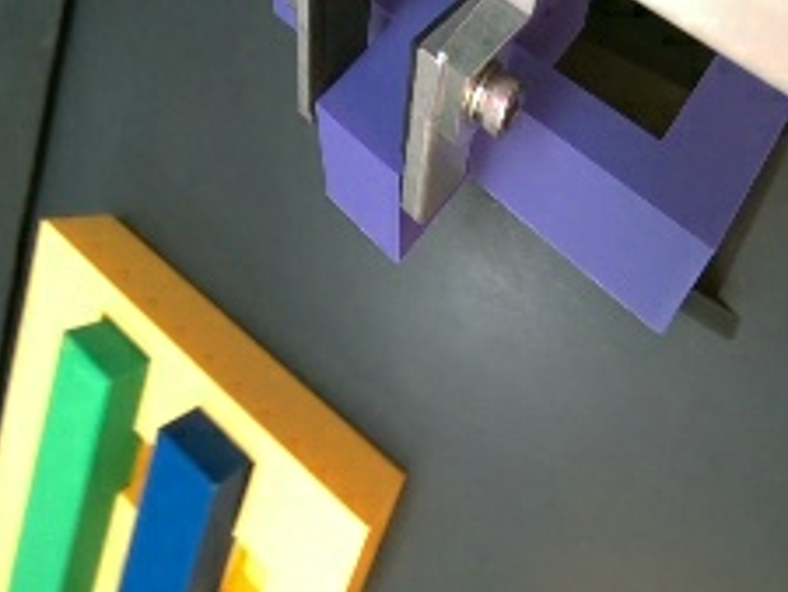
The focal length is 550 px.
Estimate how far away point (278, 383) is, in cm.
29.9
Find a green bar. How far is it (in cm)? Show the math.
Location: (89, 450)
Endpoints: (30, 500), (105, 517)
Apparent span = sqrt((105 - 30)^2 + (517 - 500)^2) = 77 px
Real span: about 4.0 cm
Depth = focal length * real span / apparent span = 550 * 4.0 / 77 = 28.6 cm
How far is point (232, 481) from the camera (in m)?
0.26
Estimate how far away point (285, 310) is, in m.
0.32
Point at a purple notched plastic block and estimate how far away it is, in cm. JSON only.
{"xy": [642, 215], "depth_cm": 13.8}
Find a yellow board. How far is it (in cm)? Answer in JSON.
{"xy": [316, 506], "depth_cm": 25.2}
